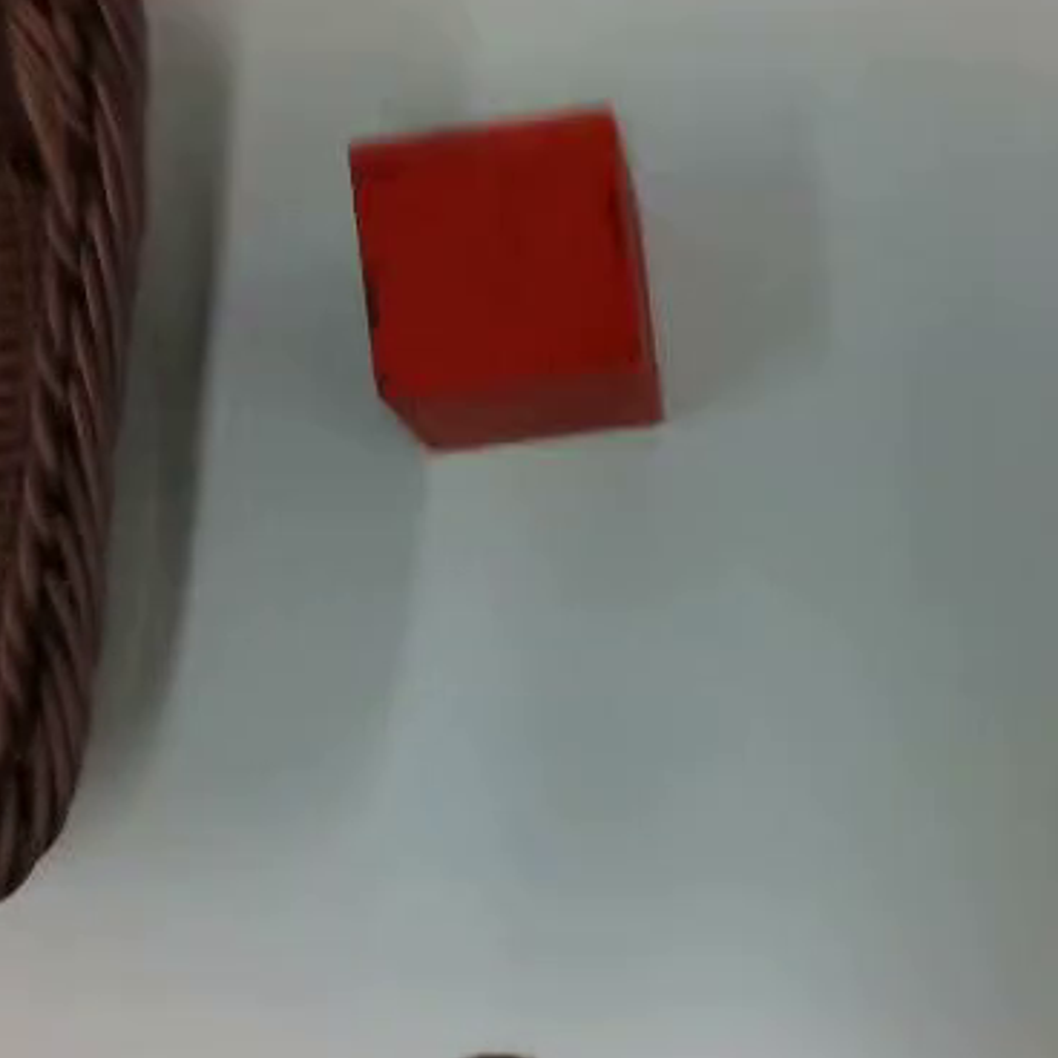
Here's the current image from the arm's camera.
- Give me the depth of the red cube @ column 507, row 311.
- Around 12.5 inches.
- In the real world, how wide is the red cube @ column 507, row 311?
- Around 2.0 inches.
